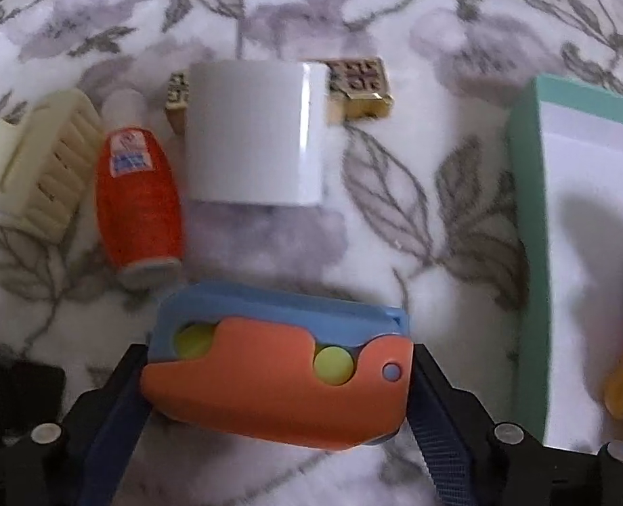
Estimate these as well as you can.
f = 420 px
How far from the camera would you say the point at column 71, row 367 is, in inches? About 4.8 in from the camera.
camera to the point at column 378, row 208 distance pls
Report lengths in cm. That's 14.0 cm.
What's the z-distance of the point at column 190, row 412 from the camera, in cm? It's about 9.5 cm away.
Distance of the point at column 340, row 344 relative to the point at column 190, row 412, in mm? About 41 mm apart.
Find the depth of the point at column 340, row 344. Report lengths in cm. The point at column 340, row 344 sits about 10.3 cm away.
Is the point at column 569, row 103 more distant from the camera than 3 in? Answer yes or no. Yes.
